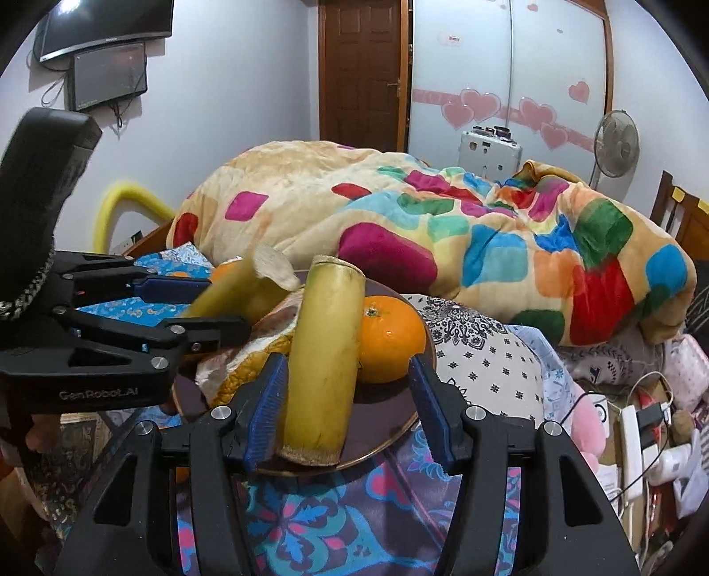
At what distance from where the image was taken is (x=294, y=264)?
438mm

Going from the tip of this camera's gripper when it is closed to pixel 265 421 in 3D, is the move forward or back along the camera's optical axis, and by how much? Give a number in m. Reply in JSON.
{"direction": "back", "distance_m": 0.048}

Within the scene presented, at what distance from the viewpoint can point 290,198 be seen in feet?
1.736

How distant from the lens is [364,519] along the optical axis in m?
0.113

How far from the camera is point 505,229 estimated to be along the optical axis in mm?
463

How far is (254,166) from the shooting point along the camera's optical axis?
0.635 m

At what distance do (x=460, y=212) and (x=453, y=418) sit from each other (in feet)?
1.707

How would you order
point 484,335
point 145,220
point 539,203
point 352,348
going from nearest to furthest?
point 352,348 → point 484,335 → point 539,203 → point 145,220

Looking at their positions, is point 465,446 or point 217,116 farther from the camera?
point 217,116

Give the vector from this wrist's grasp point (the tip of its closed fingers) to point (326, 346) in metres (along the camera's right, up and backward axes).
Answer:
(-0.011, 0.011, -0.002)

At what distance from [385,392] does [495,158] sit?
1.573 meters

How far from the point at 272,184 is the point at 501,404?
61.3 centimetres

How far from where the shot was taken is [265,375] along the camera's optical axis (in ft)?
0.319

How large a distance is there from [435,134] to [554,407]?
6.135 ft

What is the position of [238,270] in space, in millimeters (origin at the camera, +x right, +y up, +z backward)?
(-60, 13, -144)

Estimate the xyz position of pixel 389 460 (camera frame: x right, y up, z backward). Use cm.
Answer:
(2.5, -9.9, -14.0)

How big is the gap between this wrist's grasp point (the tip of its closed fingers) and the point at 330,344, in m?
0.015

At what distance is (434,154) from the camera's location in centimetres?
168.9

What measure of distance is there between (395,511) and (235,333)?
0.136m

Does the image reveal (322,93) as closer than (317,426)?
No

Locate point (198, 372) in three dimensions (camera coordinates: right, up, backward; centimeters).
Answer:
(-9.1, -4.8, -14.6)

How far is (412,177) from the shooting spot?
780mm

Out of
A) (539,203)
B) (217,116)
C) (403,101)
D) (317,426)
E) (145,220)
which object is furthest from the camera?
(403,101)

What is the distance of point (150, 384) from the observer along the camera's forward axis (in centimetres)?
7.4

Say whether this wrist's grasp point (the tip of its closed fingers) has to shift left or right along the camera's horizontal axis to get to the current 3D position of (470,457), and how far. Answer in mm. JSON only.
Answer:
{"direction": "right", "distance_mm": 33}

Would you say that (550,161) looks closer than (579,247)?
No

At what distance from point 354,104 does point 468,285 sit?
2467 millimetres
